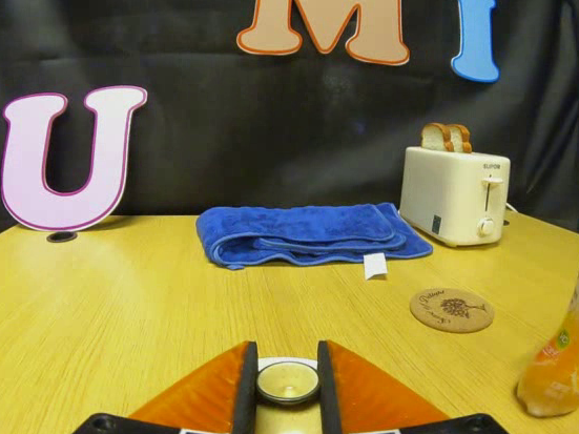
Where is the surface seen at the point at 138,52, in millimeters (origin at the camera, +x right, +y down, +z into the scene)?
(-271, -331, 489)

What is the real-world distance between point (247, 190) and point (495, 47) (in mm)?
707

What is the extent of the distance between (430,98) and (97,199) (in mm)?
694

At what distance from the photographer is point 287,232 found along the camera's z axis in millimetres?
460

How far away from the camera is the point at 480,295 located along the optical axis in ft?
1.021

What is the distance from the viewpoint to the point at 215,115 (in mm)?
570

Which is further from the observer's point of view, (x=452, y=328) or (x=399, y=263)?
(x=399, y=263)

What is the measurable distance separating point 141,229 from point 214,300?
28.7cm

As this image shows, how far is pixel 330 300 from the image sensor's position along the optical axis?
327 millimetres

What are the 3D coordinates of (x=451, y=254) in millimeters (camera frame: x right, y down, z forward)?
(229, 63, 437)

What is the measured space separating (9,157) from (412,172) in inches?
30.13

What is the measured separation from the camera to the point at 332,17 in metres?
0.527

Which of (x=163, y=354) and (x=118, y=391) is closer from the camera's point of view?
(x=118, y=391)

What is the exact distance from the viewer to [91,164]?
52.6 cm

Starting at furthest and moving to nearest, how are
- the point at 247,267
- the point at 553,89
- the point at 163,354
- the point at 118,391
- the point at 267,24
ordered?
the point at 553,89 > the point at 267,24 > the point at 247,267 > the point at 163,354 > the point at 118,391

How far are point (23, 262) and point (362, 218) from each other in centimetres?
52.0

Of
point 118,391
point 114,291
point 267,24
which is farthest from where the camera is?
point 267,24

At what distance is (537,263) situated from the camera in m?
0.389

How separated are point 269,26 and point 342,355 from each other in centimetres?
59.4

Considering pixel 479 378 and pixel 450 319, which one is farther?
pixel 450 319

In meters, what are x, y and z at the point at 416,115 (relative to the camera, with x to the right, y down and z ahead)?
(0.267, -0.241, 0.641)

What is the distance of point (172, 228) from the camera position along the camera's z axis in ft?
1.796

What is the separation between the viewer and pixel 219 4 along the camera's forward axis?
482 mm
